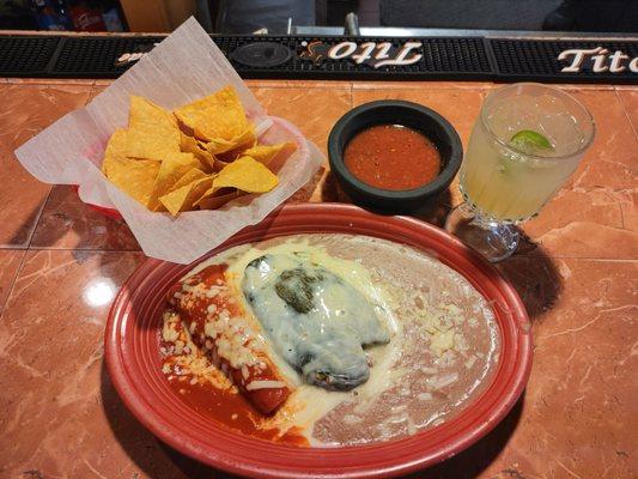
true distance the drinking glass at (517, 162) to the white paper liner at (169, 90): 12.8 inches.
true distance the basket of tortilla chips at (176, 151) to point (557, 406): 14.7 inches.
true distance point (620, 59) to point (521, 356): 17.0 inches.
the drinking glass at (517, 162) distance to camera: 25.6 inches.
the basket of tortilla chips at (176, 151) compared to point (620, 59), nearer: The basket of tortilla chips at (176, 151).
